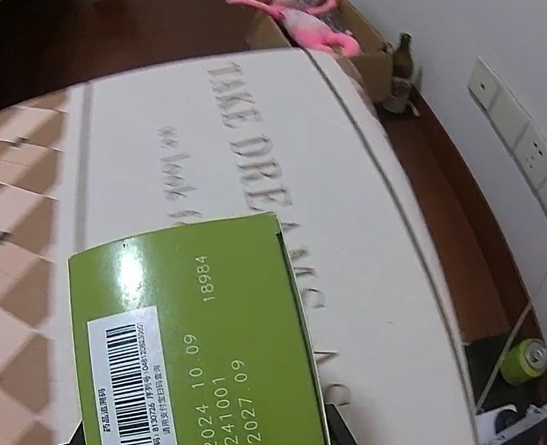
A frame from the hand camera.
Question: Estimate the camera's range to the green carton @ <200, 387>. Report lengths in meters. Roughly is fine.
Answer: It's 0.08 meters away.

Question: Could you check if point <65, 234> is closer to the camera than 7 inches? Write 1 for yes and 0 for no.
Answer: 0

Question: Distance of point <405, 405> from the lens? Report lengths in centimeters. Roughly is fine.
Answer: Maybe 20 centimeters.

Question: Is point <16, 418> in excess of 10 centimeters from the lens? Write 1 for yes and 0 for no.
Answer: 1

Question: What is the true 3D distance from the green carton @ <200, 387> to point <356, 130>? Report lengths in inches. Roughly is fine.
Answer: Just about 11 inches.

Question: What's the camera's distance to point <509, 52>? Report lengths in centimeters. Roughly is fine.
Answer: Point <509, 52> sits about 57 centimeters away.

